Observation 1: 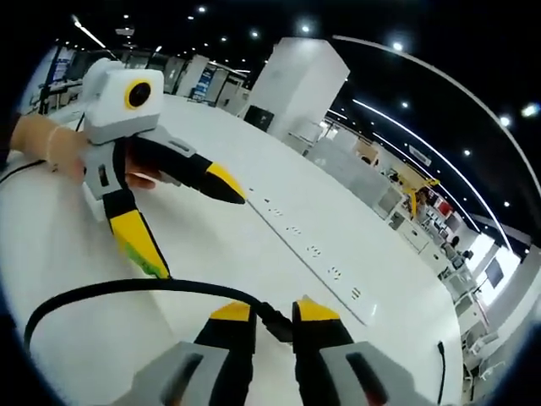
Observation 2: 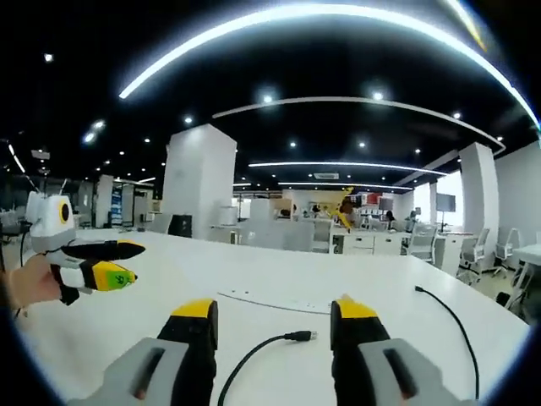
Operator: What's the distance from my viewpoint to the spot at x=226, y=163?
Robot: 3.30 m
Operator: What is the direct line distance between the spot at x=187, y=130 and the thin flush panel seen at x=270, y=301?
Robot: 3.38 m
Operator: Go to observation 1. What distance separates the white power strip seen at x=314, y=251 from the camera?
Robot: 0.23 m
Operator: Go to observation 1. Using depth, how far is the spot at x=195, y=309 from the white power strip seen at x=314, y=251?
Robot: 0.17 m
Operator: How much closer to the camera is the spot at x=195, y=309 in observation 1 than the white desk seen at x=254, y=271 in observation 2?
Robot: 0.46 m
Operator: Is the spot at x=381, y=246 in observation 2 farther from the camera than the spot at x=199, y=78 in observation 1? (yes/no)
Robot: No
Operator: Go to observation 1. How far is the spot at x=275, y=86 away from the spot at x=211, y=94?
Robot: 6.59 m
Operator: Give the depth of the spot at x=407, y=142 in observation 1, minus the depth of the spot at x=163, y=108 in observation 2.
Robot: 1.45 m
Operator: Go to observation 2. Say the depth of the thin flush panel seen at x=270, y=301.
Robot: 0.36 m
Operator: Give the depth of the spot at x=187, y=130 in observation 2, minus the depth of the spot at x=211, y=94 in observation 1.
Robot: -4.08 m
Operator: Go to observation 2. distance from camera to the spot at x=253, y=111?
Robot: 2.84 m
